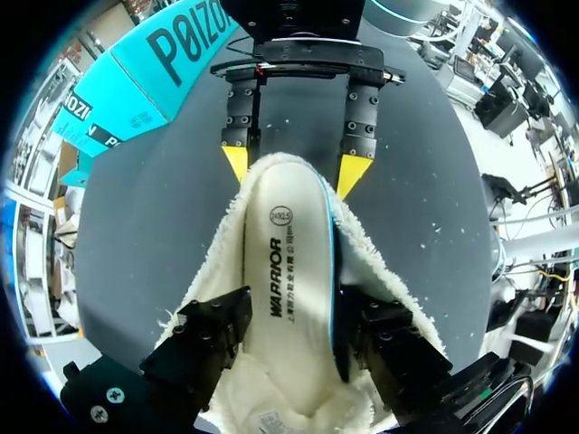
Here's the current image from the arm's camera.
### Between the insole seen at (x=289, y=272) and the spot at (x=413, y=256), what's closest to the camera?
The insole seen at (x=289, y=272) sits closer.

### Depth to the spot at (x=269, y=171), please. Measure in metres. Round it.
That's 0.11 metres.

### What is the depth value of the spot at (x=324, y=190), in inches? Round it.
Maybe 4 inches.

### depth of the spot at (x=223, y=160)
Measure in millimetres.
The spot at (x=223, y=160) sits about 172 millimetres away.

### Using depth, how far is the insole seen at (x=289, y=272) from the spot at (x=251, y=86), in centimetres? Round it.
12 centimetres or so.

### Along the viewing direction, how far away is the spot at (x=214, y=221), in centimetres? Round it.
Around 16 centimetres.

